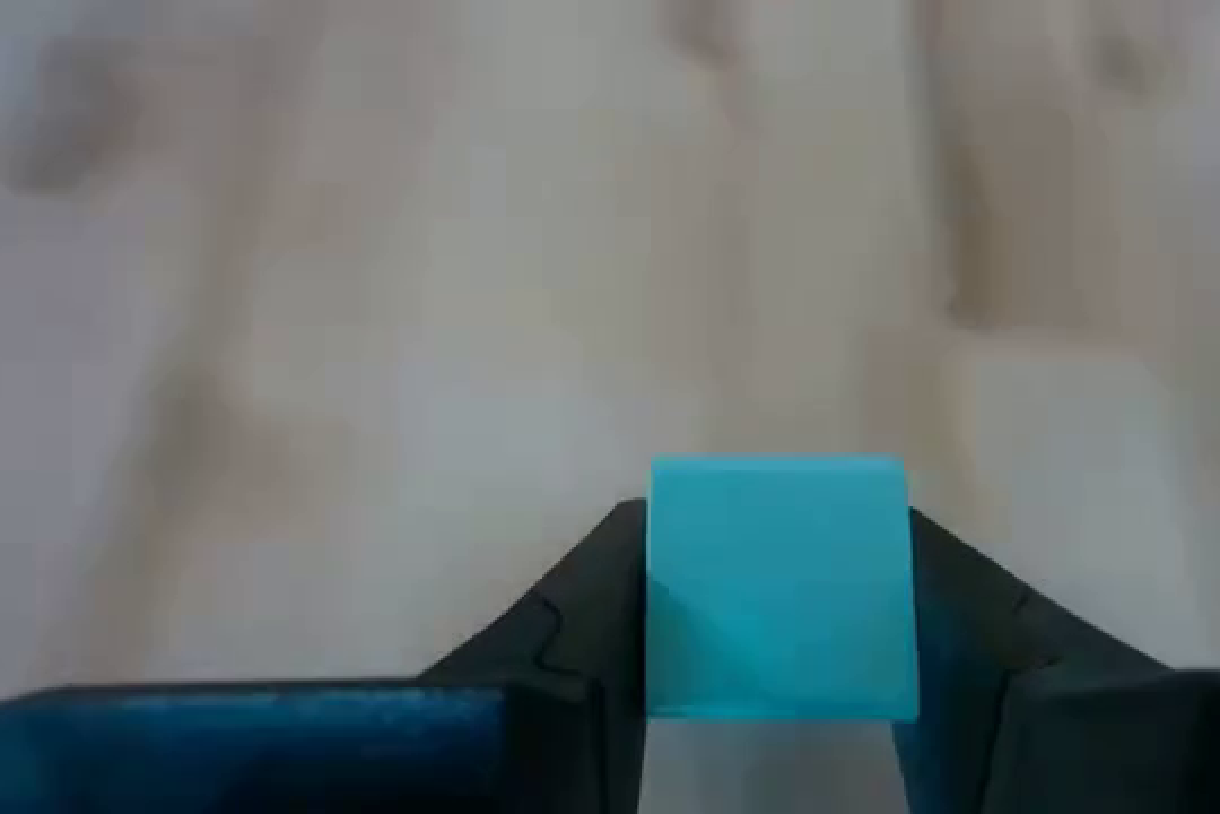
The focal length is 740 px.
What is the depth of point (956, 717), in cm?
7.3
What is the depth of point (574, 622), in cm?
6.8
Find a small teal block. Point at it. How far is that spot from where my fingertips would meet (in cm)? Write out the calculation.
Where the fingertips would meet: pixel (759, 541), depth ≈ 11.0 cm
Small teal block: pixel (780, 539), depth ≈ 8.8 cm
Ahead = object depth − fingertip depth = 8.8 − 11.0 = -2.2 cm
Right of the fingertips ≈ 0.1 cm
Down from the fingertips ≈ -0.4 cm
Distance = √(ahead² + right² + down²) = √((-2.2)² + 0.1² + (-0.4)²) = 2.2 cm
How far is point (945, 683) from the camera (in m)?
0.07
